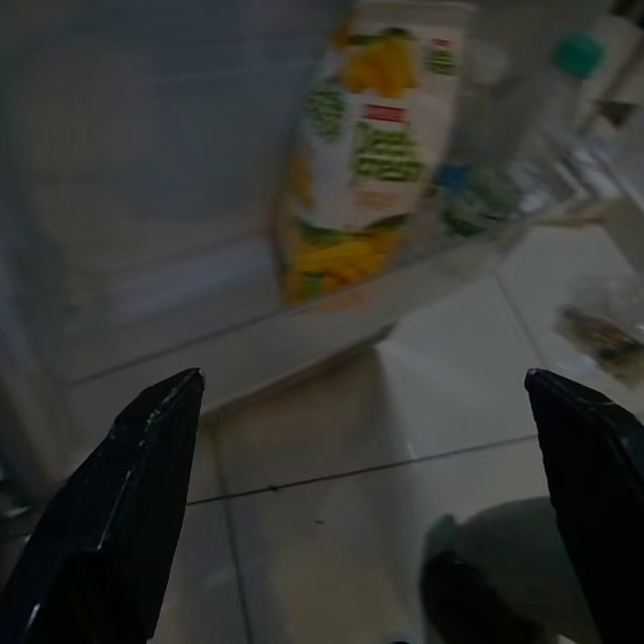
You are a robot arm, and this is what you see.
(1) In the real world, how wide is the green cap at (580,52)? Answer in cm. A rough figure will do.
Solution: 3
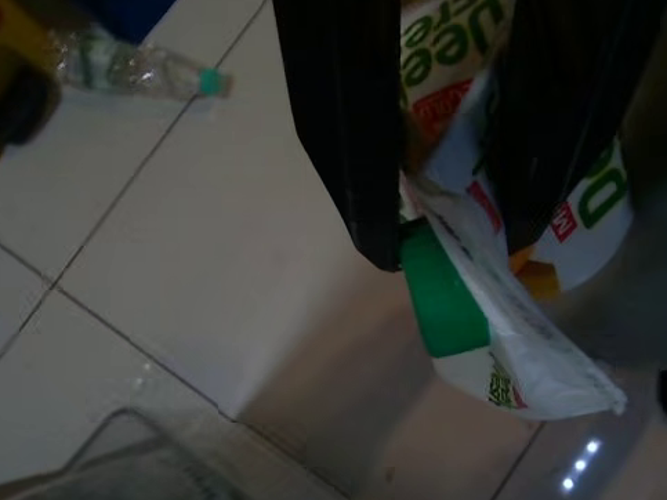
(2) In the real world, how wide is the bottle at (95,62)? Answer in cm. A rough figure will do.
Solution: 6
